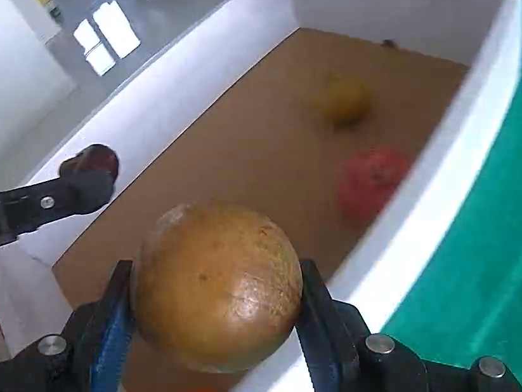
how wide the round tan-brown fruit @ column 219, row 287 is?
(A) 26 mm
(B) 44 mm
(C) 75 mm
(D) 125 mm
Answer:
B
Distance, the mangosteen @ column 95, row 160 to the round tan-brown fruit @ column 219, row 287?
(A) 238 mm
(B) 113 mm
Answer:
B
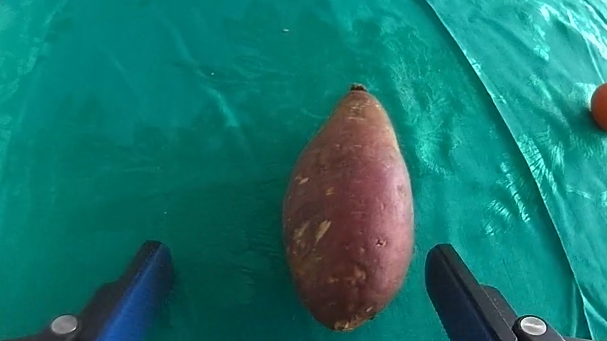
how wide the reddish-brown sweet potato @ column 349, row 215 is?
(A) 105 mm
(B) 38 mm
(C) 63 mm
(D) 175 mm
Answer:
B
Distance, the green tablecloth @ column 209, row 34 to the reddish-brown sweet potato @ column 349, row 215?
(A) 217 mm
(B) 136 mm
(C) 344 mm
Answer:
B
